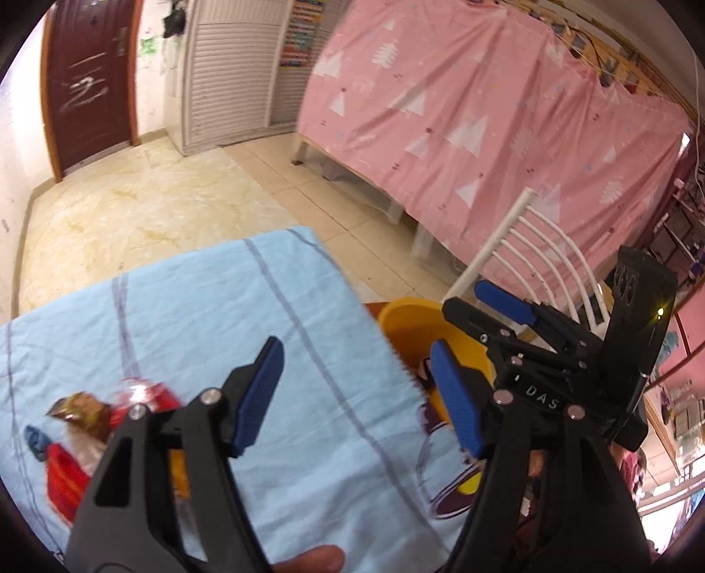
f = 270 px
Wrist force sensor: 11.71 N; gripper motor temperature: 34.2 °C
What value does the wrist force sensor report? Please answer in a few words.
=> 11.71 N
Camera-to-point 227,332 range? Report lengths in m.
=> 0.221 metres.
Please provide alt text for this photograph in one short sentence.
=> A black gripper with blue pads is held over a light blue cloth with colorful packets on it.
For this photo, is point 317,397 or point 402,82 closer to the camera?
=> Point 317,397.
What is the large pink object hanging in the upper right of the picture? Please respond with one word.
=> Curtain
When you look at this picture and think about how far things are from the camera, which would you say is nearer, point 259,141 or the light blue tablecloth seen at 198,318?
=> The light blue tablecloth seen at 198,318.
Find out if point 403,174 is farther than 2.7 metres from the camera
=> Nope.
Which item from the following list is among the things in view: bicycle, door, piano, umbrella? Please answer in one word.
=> Door
